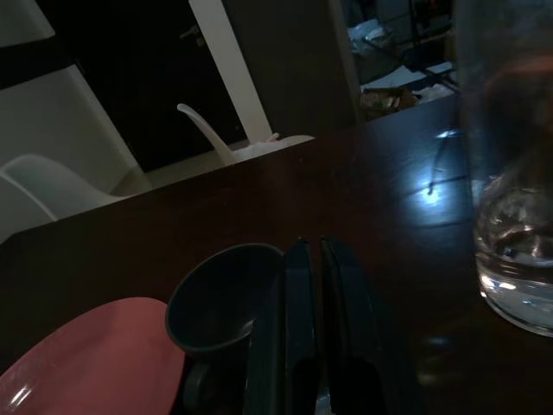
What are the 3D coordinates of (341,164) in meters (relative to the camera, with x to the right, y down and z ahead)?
(0.085, -0.052, 0.449)

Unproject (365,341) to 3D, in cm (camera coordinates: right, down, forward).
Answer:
(1.7, 2.6, 6.8)

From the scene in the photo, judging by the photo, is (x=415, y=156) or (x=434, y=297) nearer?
(x=434, y=297)

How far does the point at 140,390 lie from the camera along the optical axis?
10.42 inches

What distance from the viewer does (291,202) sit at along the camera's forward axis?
1.372ft

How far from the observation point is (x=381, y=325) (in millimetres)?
71

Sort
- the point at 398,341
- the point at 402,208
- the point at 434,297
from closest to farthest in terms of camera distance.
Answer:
1. the point at 398,341
2. the point at 434,297
3. the point at 402,208

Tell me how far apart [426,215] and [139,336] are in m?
0.27

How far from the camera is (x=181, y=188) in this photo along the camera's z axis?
582 mm

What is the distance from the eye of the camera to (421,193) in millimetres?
342

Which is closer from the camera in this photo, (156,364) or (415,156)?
(156,364)

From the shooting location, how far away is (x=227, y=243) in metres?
0.39

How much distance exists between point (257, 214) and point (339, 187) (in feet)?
0.34

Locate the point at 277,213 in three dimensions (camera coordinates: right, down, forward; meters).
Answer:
(0.004, 0.009, 0.407)

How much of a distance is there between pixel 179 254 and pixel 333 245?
0.34 m

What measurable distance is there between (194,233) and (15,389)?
0.22m

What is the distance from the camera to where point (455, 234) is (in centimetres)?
28.1

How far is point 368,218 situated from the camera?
1.113ft

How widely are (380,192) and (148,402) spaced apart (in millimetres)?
277

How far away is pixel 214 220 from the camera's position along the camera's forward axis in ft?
1.48

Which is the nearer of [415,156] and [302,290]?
[302,290]

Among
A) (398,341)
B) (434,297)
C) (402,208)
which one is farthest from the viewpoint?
(402,208)

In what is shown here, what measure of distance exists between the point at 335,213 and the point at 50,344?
304 mm
